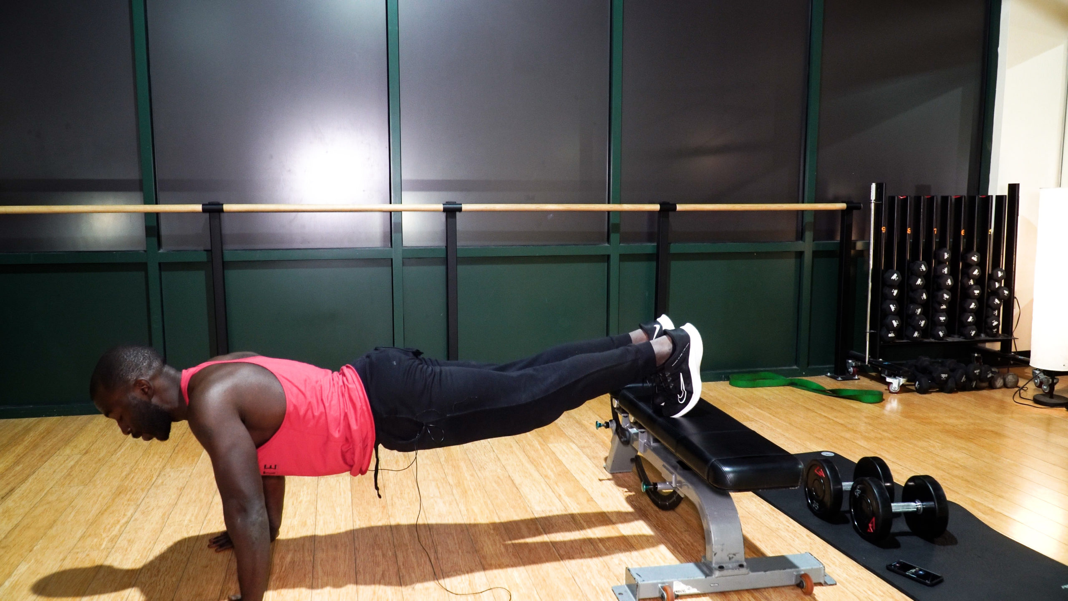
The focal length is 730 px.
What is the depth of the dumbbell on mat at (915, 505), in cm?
208.4
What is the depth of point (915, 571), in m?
1.91
